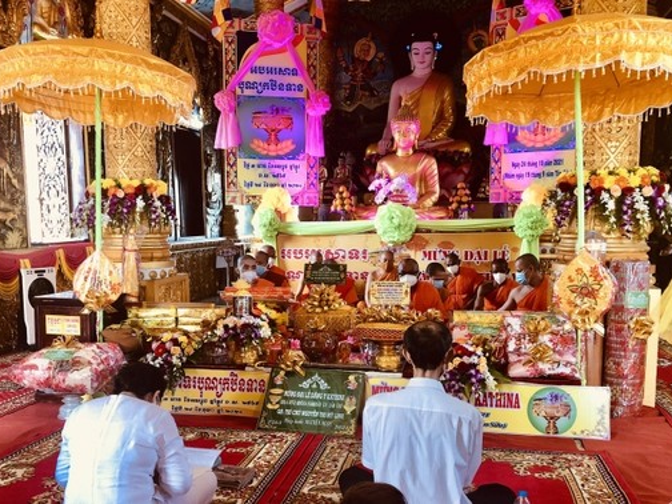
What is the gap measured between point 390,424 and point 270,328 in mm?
2972

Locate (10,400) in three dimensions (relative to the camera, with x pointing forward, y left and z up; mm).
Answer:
(5122, 2970, -1354)

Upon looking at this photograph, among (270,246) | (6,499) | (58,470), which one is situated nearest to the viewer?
(58,470)

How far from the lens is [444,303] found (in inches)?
252

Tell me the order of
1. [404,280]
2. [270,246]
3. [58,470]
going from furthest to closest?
[270,246] > [404,280] > [58,470]

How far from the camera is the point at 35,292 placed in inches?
300

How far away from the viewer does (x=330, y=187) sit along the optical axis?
13096 millimetres

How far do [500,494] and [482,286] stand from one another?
3.81 metres

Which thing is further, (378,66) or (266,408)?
(378,66)

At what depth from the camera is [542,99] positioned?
520 cm

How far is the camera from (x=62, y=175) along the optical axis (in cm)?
919

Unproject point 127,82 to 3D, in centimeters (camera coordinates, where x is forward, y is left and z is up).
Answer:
(413, 152, 124)

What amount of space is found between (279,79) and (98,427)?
872 centimetres

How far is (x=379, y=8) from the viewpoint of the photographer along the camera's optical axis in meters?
13.4

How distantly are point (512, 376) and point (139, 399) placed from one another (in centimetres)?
306

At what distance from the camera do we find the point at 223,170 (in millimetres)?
14046

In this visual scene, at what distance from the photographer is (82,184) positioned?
376 inches

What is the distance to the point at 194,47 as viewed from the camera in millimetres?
12511

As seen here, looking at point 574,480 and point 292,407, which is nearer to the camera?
point 574,480

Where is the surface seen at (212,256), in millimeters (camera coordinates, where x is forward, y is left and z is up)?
(13145, 2855, -108)

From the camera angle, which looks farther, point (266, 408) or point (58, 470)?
point (266, 408)

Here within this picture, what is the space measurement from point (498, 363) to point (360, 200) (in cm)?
904

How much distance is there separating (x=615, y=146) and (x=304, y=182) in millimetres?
5649
